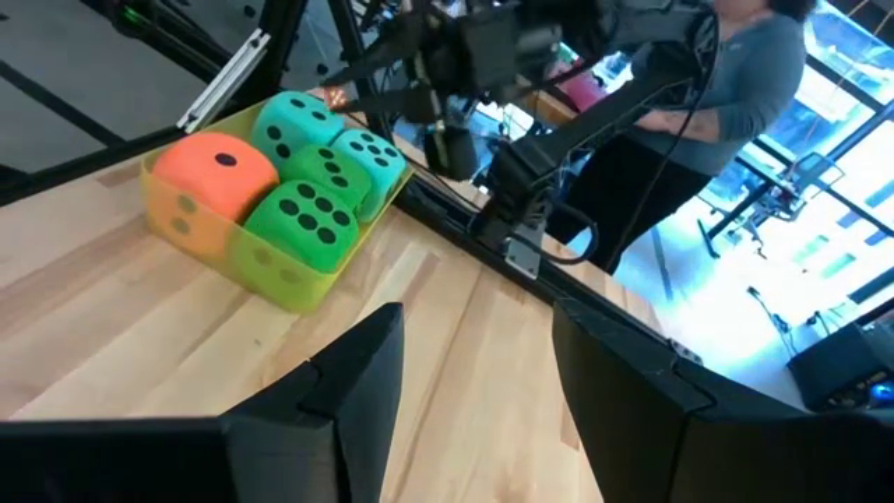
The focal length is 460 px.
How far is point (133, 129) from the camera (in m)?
1.69
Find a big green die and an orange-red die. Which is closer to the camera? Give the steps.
Big green die: pixel (321, 166), depth: about 44.5 cm
Orange-red die: pixel (215, 176), depth: about 36.6 cm
Comparison: 36.6 < 44.5
Answer: orange-red die
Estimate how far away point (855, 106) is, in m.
3.75
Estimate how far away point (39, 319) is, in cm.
30.5
